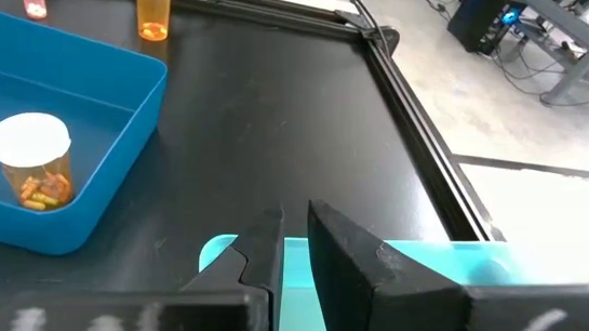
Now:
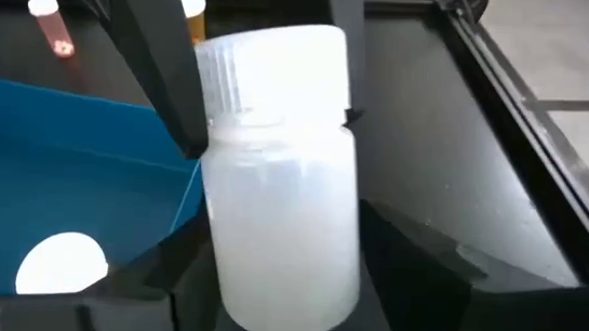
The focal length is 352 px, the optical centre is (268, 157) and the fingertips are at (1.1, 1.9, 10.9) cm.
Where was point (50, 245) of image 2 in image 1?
[17, 118]
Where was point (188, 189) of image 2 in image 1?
[146, 100]
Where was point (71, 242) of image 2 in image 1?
[38, 120]
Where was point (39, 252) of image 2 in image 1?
[9, 121]
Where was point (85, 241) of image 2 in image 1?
[51, 121]
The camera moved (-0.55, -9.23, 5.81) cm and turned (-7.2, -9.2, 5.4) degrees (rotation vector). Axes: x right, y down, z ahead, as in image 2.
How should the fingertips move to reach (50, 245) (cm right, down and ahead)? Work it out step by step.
In image 1: (17, 118)
Lens distortion: small
Without the rotation = (17, 118) rotated by (7.2, 9.2, -5.4) degrees = (87, 98)
Parallax in y = 98 - 245 = -147 px
Pixels from centre = 98 - 157 = -59 px
Depth = (focal length × move down - pixels from centre × move ahead) / parallax = (352 × (-9.23) - (-59) × 5.81) / (-147) = (-3248.96 - (-342.79)) / (-147) = -2906.17 / (-147) = 19.8 cm
Right of the camera = (x - centre x) × depth / focal length = (50 - 268) × 19.8 / 352 = -12.3 cm
Down from the camera = (y - centre y) × depth / focal length = (245 - 157) × 19.8 / 352 = 5.0 cm
From the fingertips = (right, down, depth) - fingertips = (-12.3, 5.0, 19.8) - (1.1, 1.9, 10.9) = (-13.4, 3.1, 8.9) cm
Would the fingertips close on that exact spot? no
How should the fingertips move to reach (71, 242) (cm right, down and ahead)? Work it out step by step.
In image 1: (38, 120)
Lens distortion: small
Without the rotation = (38, 120) rotated by (7.2, 9.2, -5.4) degrees = (104, 98)
Parallax in y = 98 - 242 = -144 px
Pixels from centre = 98 - 157 = -59 px
Depth = (focal length × move down - pixels from centre × move ahead) / parallax = (352 × (-9.23) - (-59) × 5.81) / (-144) = (-3248.96 - (-342.79)) / (-144) = -2906.17 / (-144) = 20.2 cm
Right of the camera = (x - centre x) × depth / focal length = (71 - 268) × 20.2 / 352 = -11.3 cm
Down from the camera = (y - centre y) × depth / focal length = (242 - 157) × 20.2 / 352 = 4.9 cm
From the fingertips = (right, down, depth) - fingertips = (-11.3, 4.9, 20.2) - (1.1, 1.9, 10.9) = (-12.4, 3.0, 9.3) cm
Would the fingertips close on that exact spot? no
